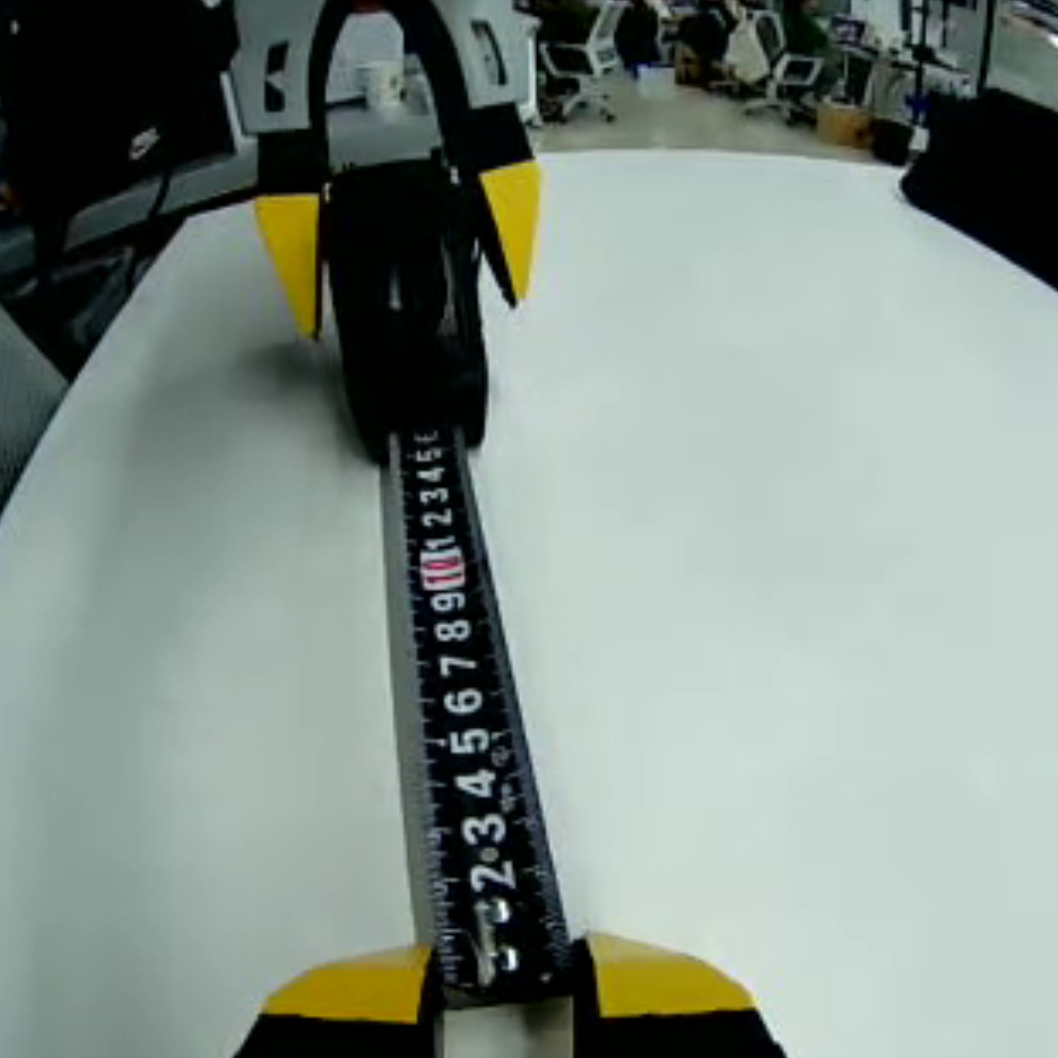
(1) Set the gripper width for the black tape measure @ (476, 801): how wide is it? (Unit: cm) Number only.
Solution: 2.2
